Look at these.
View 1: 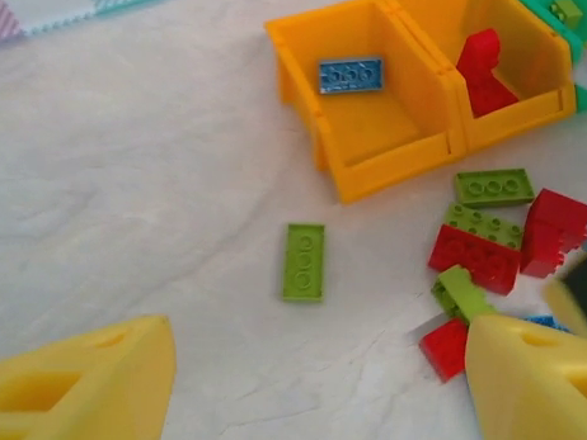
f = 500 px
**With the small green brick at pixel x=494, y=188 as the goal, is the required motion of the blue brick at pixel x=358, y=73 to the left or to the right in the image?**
Right.

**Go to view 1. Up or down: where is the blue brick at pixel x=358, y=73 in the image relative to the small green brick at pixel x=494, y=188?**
Up.

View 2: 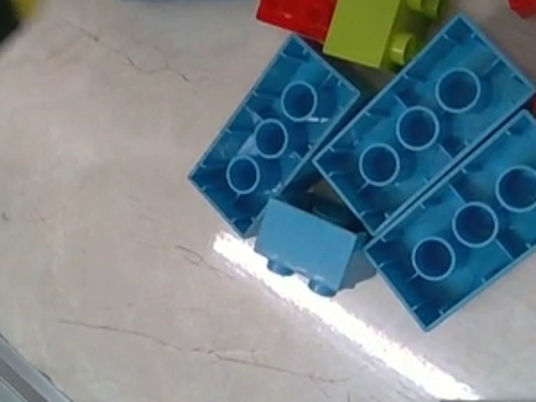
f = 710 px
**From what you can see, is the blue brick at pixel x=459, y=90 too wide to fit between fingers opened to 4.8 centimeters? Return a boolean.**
False

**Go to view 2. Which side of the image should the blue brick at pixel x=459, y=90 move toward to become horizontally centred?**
Left.

